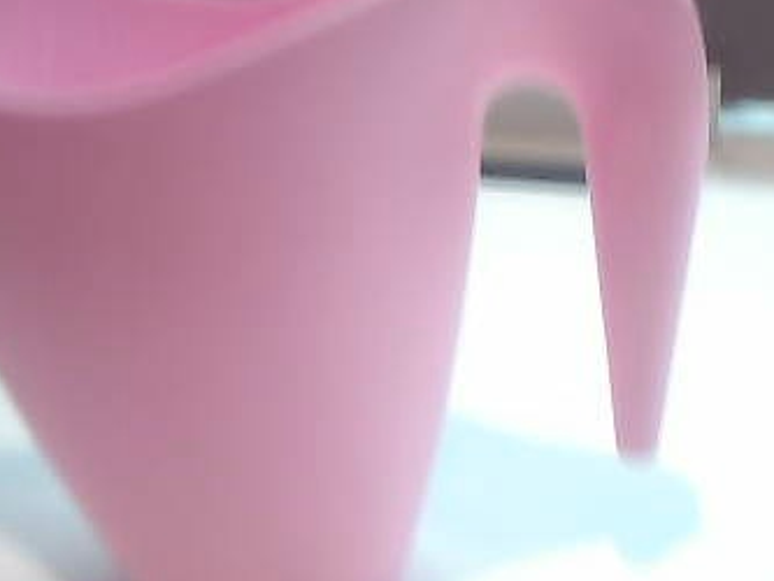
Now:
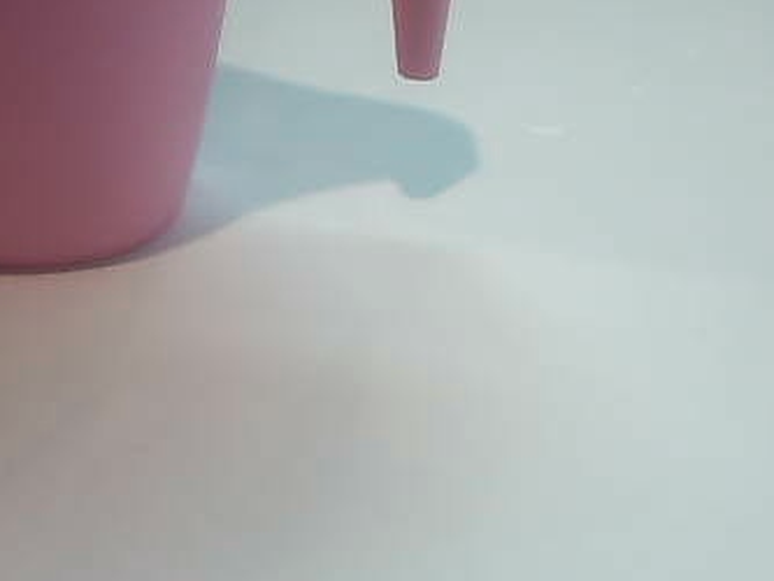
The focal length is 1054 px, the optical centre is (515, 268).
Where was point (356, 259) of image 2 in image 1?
out of view
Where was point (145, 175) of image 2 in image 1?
[361, 556]
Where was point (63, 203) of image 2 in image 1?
out of view
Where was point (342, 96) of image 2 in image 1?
[560, 443]
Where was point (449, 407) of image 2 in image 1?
out of view
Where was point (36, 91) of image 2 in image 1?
[263, 488]
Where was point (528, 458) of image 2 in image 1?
out of view
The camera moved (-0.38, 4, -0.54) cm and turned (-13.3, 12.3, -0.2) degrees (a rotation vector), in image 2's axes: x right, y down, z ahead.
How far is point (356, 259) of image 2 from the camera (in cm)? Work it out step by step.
In image 1: out of view, so can't triangulate
Depth by eye ≈ 33.8 cm
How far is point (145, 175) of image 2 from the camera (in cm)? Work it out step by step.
In image 1: (361, 556)
Lens distortion: small
Without the rotation = (361, 556) rotated by (13.3, -12.3, 0.2) degrees = (127, 311)
Parallax in y = 311 − 175 = 136 px
Pixels from centre = 311 − 268 = 43 px
Depth = (focal length × move down − pixels from centre × move ahead) ÷ parallax = (1054 × 4 − 43 × (-0.54)) ÷ 136 = (4216 − (-23.22)) ÷ 136 = 4239.22 ÷ 136 = 31.2 cm
